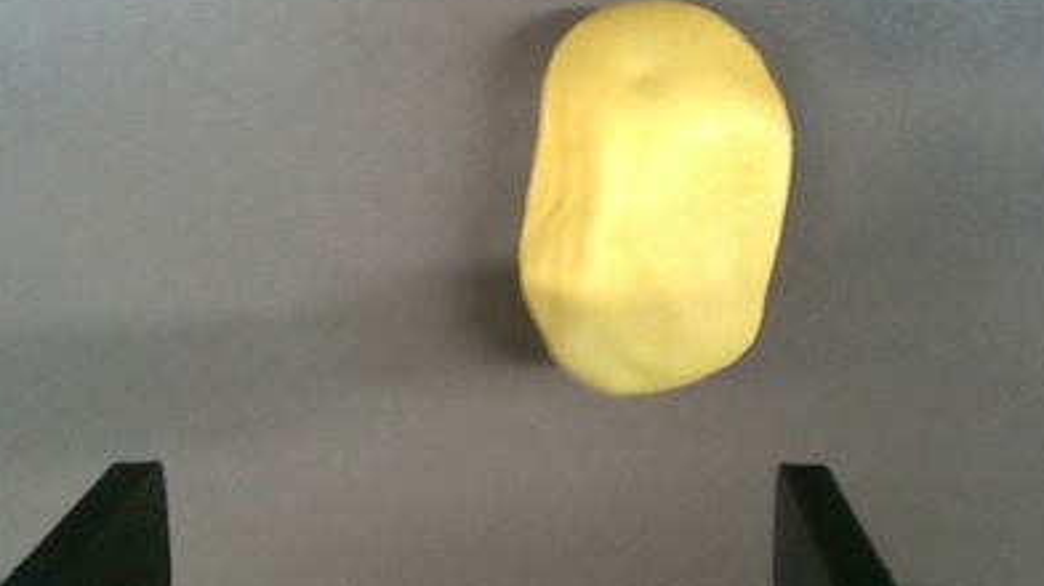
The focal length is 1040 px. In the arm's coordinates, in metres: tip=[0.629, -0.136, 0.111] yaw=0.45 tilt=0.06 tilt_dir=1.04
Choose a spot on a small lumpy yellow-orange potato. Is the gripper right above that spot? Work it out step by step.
Small lumpy yellow-orange potato: at (656, 195)
Where the gripper would land: (479, 351)
Error right in the image ≈ 0.039 m
Error up in the image ≈ 0.048 m
Image right, in the arm's axes = (cos(yaw), sin(yaw)) = (cos(0.45), sin(0.45)) = (0.900, 0.435)
Image up, in the arm's axes = (-sin(yaw), cos(yaw)) = (-0.435, 0.900)
Move = error right × image right + error up × image up = 0.039 × (0.900, 0.435) + 0.048 × (-0.435, 0.900) = (0.014, 0.060) m
New position = tip + move = (0.629, -0.136) + (0.014, 0.060) = (0.643, -0.076) m
Length of the move = √(0.014² + 0.060²) = 0.062 m
Lined up (within 0.02 m)? 0.062 ≥ 0.02, so no
